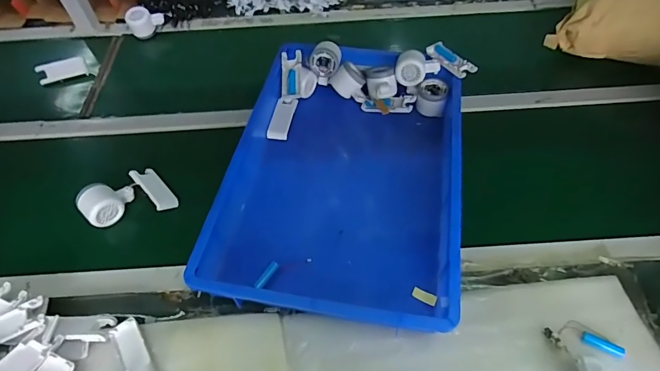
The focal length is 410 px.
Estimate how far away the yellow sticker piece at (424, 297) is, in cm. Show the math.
Edge pixels: (412, 291), (436, 302)
True size ≈ 3.9 cm
Apparent size = √((436 - 412)² + (302 - 291)²) = 26 px
Distance from the camera = focal length · true size / apparent size = 410 · 3.9 / 26 = 61.5 cm
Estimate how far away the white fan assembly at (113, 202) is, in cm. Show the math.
Edge pixels: (78, 210), (167, 185)
True size ≈ 15.5 cm
Apparent size = √((167 - 78)² + (210 - 185)²) = 92 px
Distance from the camera = focal length · true size / apparent size = 410 · 15.5 / 92 = 69.1 cm
